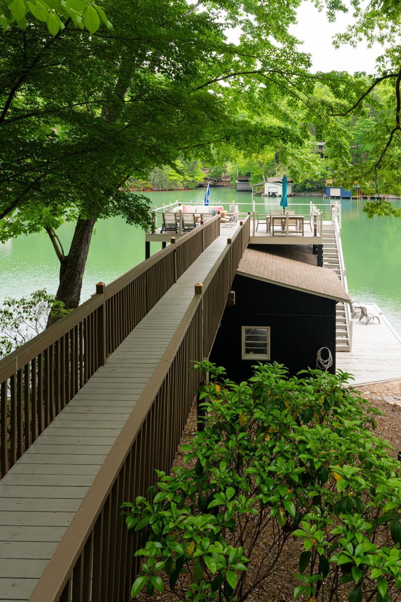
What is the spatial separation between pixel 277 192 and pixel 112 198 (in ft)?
162

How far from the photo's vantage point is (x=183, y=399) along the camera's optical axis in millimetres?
5266

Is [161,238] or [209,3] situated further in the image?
[161,238]

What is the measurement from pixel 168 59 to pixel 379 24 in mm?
8959

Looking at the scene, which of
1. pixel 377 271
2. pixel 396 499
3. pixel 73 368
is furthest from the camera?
pixel 377 271

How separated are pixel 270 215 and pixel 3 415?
54.8 feet

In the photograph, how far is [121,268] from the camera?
3619cm

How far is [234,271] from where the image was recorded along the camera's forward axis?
43.2ft

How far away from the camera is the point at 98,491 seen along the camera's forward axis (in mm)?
2279

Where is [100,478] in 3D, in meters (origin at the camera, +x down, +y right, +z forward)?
(0.80, -0.45, 2.39)

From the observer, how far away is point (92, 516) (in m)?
2.09

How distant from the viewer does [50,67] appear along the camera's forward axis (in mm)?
6551

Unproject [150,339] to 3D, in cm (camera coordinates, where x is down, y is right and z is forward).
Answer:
(54, -71, 757)

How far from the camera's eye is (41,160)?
7105 millimetres

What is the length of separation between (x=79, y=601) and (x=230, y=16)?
43.6 feet

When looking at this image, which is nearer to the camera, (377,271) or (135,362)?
(135,362)

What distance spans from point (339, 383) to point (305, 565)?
2.34m

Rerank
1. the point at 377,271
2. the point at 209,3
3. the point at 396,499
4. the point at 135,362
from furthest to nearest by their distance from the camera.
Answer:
the point at 377,271
the point at 209,3
the point at 135,362
the point at 396,499

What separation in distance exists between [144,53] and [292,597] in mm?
7266

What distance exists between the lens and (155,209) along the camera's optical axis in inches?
805

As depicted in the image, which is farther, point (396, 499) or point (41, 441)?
point (41, 441)

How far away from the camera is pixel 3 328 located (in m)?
11.6

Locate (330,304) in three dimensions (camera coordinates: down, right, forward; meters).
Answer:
(0.10, 3.88, 15.80)
